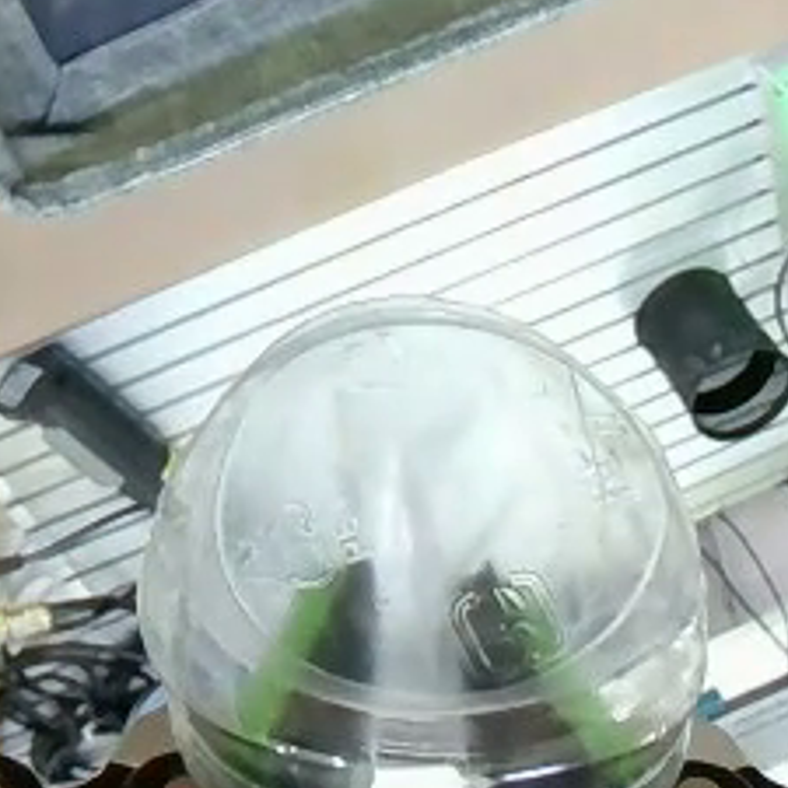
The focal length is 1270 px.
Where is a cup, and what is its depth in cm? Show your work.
Location: (422, 646)
Edges: (188, 765), (702, 625)
Size in pixels = sqrt((702 - 188)^2 + (765 - 625)^2) = 533 px
Actual size: about 4.7 cm
Distance = focal length * actual size / size in pixels = 1270 * 4.7 / 533 = 11.2 cm
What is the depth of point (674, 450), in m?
1.00
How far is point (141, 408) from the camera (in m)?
0.85
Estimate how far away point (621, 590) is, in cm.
10.8
